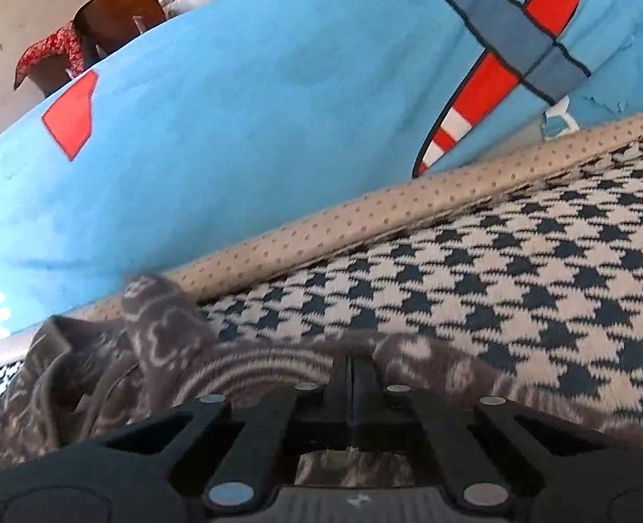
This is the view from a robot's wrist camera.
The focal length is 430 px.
further back: the surface at 228,53 or the surface at 463,444	The surface at 228,53.
the surface at 366,208 distance from lens	0.25 m.
the surface at 361,120 z distance from camera	0.25 m.
estimated 3D distance, the surface at 146,409 to the surface at 366,208	0.16 m.
closer to viewer the surface at 146,409 vs the surface at 633,289	The surface at 633,289.
depth at the surface at 154,219	0.28 m.
real distance the surface at 633,289 to the surface at 361,120	0.17 m.
